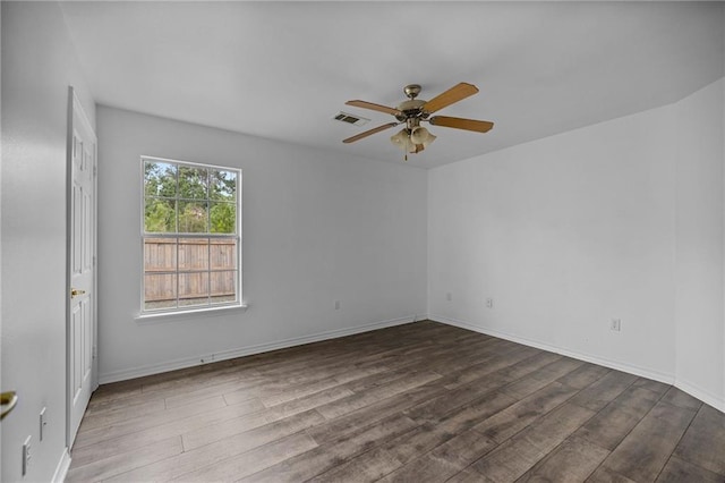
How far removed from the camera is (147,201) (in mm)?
3361

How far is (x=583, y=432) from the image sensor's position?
229 cm

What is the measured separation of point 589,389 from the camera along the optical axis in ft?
9.75

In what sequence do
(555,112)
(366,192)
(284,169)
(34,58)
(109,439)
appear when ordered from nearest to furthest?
(34,58)
(109,439)
(555,112)
(284,169)
(366,192)

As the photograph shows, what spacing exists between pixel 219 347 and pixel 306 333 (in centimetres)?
108

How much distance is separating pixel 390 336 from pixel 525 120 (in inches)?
123

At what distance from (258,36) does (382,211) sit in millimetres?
3299

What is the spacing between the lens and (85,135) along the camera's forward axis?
2.54m

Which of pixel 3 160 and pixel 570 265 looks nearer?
pixel 3 160

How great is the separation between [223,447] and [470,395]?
1.95 metres

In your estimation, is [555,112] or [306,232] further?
[306,232]

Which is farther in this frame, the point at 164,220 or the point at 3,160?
the point at 164,220

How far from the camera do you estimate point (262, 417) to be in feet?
8.10

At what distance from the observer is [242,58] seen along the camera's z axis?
231 cm

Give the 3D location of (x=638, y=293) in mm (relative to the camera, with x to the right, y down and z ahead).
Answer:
(2744, 513, 3303)

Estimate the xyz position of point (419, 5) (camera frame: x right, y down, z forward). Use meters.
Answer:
(0.31, -1.29, 1.81)

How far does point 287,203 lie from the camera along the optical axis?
4.18 m

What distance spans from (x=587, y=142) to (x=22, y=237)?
4628 millimetres

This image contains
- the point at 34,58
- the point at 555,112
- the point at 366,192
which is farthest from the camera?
the point at 366,192

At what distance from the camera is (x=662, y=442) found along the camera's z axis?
219 cm

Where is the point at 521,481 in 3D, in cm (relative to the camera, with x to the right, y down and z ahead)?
(87, 132, 182)

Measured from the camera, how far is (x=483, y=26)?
1.98m

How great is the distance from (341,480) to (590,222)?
11.6ft
